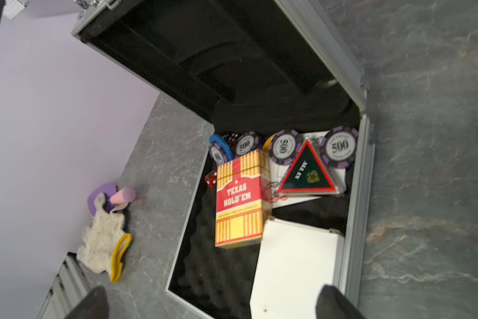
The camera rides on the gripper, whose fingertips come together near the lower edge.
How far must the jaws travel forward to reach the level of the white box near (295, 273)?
10.4 cm
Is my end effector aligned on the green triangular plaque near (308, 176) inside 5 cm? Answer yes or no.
No
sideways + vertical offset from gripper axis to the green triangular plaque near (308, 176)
9.2 cm to the right, 6.5 cm down
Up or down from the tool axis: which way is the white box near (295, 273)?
Down
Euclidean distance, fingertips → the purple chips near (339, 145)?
22.0 cm
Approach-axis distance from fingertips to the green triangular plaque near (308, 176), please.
17.2 cm
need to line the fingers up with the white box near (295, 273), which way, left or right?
Right
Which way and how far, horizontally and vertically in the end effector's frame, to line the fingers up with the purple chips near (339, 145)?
11.9 cm to the right, 3.9 cm down
